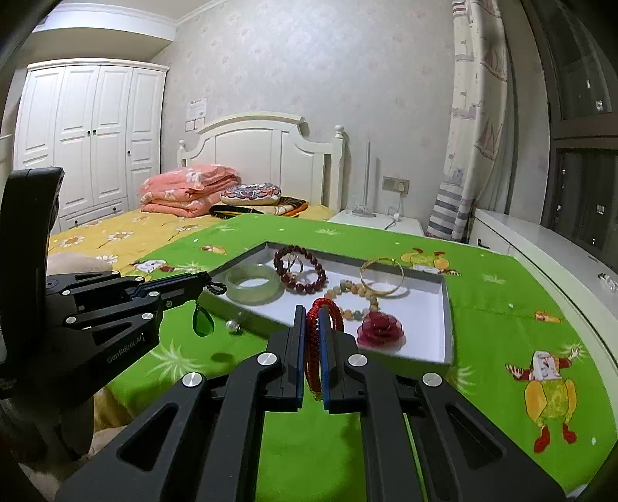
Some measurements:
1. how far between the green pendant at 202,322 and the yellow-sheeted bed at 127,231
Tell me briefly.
About 133.9 centimetres.
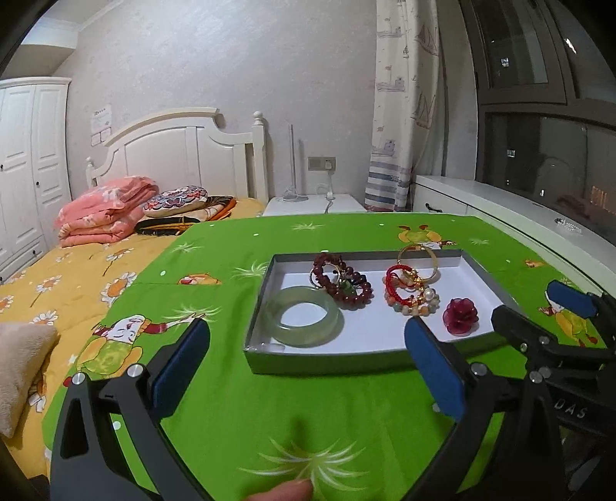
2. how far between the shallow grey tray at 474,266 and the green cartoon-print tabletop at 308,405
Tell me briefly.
About 28.8 centimetres.
